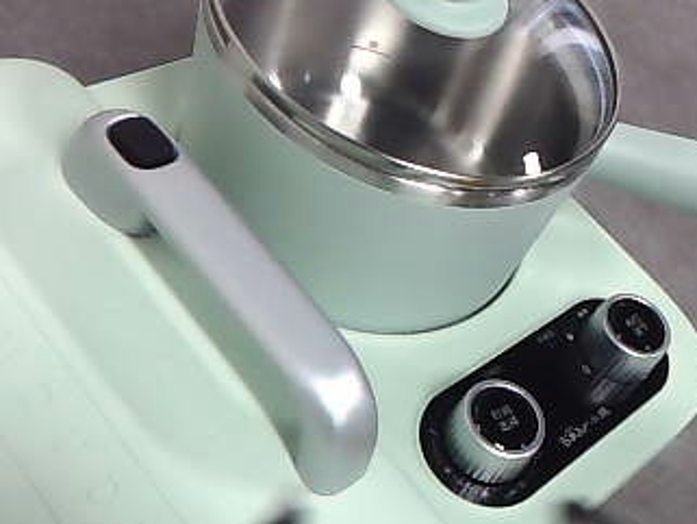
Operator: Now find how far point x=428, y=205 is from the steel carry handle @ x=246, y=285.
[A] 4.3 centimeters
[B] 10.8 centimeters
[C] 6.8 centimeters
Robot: C
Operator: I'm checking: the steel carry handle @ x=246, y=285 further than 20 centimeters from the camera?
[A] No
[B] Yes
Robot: B
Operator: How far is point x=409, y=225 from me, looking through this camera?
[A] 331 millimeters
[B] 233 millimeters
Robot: A
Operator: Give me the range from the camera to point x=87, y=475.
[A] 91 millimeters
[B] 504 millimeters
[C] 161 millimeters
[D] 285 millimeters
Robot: D
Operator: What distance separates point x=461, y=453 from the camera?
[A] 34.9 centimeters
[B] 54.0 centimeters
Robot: A
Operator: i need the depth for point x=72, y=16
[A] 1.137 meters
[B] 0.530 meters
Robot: B
